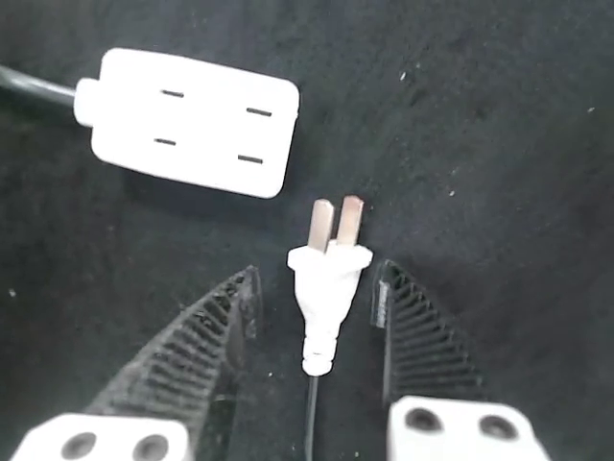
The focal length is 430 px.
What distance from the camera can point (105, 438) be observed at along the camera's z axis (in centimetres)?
7.1

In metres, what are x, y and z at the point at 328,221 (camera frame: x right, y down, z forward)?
(0.008, -0.001, 0.124)

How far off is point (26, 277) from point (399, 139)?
0.120 meters

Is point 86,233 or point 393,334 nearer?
point 393,334

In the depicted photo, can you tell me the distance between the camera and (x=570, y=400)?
139 millimetres

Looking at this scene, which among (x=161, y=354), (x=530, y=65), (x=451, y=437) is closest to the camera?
(x=451, y=437)

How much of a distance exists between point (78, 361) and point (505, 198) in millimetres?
140

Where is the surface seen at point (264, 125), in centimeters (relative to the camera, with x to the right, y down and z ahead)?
(-0.9, -2.4, 10.7)

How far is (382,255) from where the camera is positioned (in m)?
0.134

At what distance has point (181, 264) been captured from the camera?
13.3cm

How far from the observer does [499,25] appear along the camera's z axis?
128 mm

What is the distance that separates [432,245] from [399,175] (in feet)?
0.078

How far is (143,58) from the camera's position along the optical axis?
0.350 ft

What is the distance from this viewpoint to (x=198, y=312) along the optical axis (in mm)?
105

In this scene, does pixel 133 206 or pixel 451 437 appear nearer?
pixel 451 437

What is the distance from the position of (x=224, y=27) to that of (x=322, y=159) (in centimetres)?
4.7

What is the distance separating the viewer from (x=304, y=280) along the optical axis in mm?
119

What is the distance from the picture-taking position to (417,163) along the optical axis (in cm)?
13.1

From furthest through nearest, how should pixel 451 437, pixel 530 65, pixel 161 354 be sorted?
1. pixel 530 65
2. pixel 161 354
3. pixel 451 437

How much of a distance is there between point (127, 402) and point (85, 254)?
2.59 inches

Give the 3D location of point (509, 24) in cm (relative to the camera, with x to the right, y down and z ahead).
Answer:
(6.1, -5.8, 12.8)

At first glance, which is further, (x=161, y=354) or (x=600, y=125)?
(x=600, y=125)

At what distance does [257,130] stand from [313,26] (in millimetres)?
42
